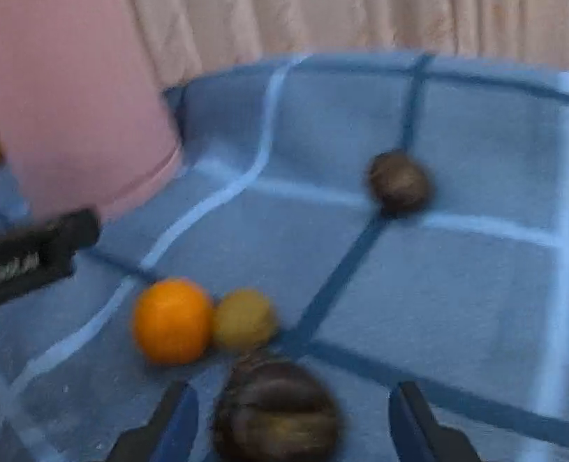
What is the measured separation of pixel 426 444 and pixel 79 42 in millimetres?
283

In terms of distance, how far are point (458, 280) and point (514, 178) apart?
0.083 meters

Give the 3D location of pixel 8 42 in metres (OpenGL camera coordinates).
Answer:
(-0.174, 0.126, -0.213)

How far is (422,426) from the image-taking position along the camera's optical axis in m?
0.088

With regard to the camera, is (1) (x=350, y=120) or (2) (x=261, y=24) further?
(2) (x=261, y=24)

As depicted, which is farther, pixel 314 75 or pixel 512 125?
pixel 314 75

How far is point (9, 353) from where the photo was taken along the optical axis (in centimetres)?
19.1

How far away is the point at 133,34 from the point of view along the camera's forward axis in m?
0.282

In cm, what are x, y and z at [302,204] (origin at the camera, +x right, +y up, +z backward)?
(1.1, 1.6, -25.6)

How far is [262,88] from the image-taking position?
31.3 cm

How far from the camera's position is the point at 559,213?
0.657 feet

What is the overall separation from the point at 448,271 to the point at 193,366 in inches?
4.84

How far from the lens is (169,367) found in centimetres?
17.2

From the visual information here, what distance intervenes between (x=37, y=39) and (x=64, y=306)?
0.552 feet

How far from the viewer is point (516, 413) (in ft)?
0.411

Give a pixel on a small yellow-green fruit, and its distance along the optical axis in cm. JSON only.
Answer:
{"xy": [243, 321], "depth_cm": 16.1}

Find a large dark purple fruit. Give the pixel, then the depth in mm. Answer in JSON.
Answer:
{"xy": [278, 429], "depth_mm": 115}

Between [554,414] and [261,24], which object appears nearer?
[554,414]

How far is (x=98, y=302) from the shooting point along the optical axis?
214 mm

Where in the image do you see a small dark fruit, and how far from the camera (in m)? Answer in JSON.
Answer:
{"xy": [396, 183], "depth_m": 0.220}
